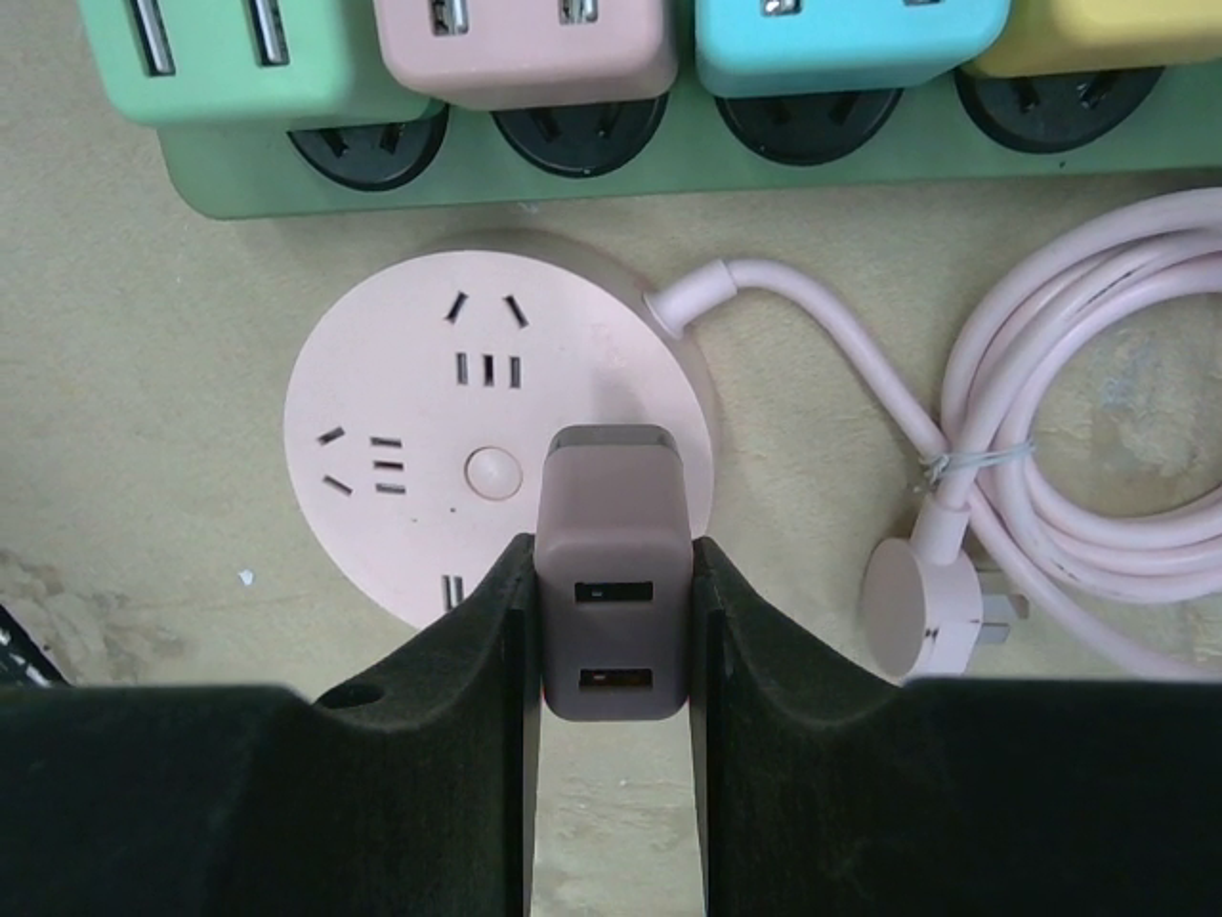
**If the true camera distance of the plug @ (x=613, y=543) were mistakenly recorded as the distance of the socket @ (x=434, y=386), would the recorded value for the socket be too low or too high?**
too low

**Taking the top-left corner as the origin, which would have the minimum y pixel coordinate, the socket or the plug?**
the socket

